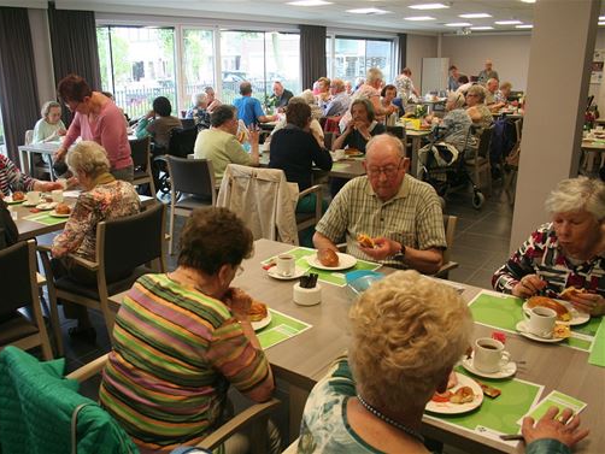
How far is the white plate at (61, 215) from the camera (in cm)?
306.4
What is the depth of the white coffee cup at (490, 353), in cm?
137.7
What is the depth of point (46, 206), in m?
3.26
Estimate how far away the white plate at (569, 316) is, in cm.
165.5
